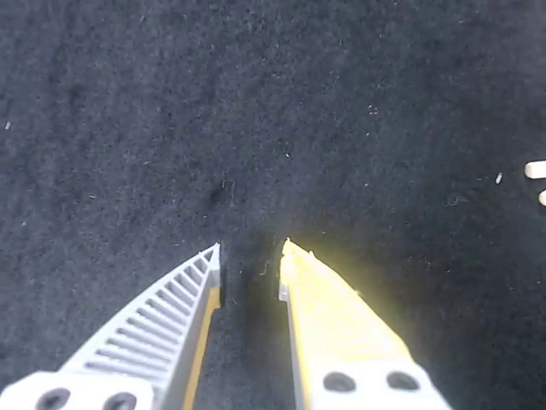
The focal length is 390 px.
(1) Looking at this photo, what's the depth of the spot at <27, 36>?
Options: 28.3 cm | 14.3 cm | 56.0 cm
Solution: 14.3 cm
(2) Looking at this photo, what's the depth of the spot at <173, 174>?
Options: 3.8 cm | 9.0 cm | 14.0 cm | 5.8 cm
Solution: 14.0 cm
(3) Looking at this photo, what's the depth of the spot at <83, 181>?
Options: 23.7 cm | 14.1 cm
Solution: 14.1 cm
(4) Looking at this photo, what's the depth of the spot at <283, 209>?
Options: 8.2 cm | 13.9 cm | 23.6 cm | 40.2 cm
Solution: 13.9 cm
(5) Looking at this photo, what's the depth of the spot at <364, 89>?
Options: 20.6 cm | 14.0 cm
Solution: 14.0 cm
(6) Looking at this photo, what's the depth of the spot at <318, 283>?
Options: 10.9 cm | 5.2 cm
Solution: 10.9 cm
